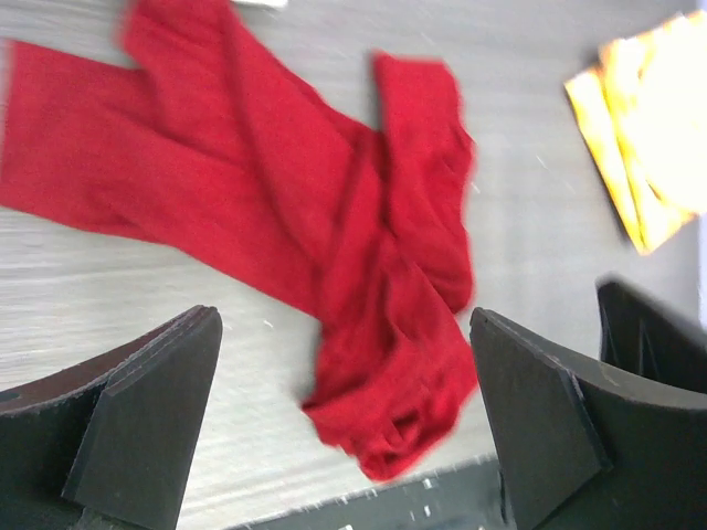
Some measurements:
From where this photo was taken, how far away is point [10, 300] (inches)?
~12.0 inches.
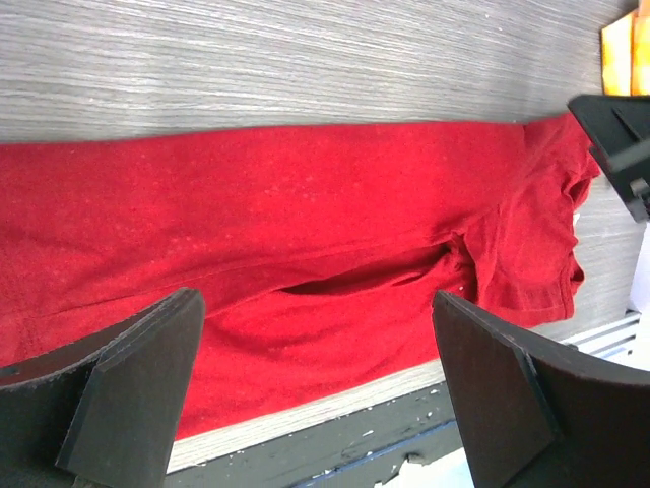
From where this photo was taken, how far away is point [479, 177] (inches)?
~15.1 inches.
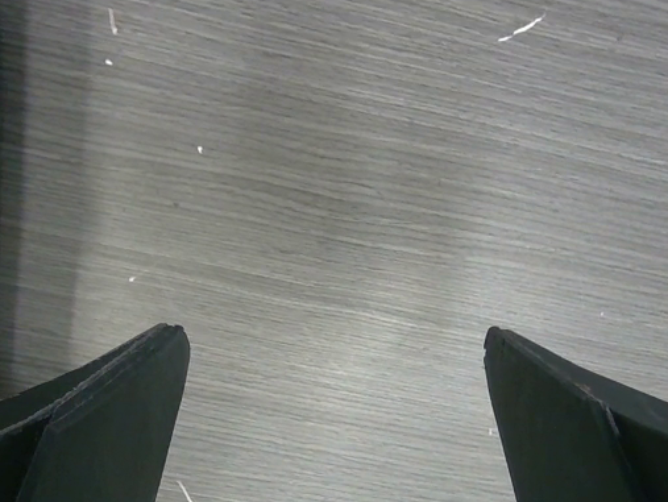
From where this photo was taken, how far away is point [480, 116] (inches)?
~9.8 inches.
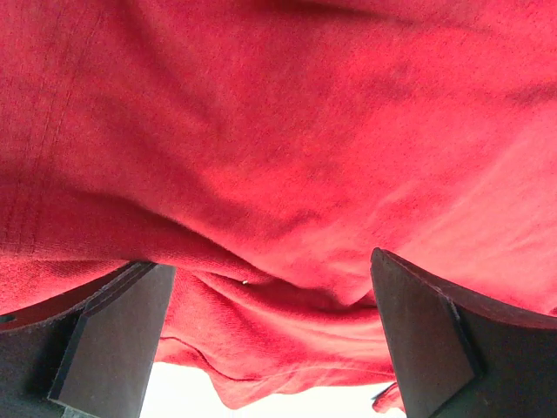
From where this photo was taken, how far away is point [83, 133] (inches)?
~4.2 inches.
